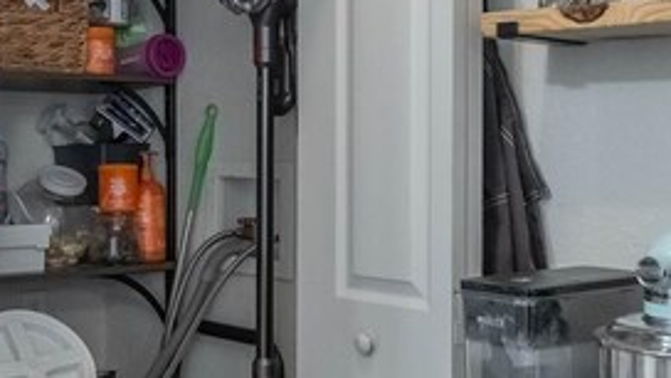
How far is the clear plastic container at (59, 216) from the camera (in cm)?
313.7
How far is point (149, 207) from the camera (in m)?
3.160
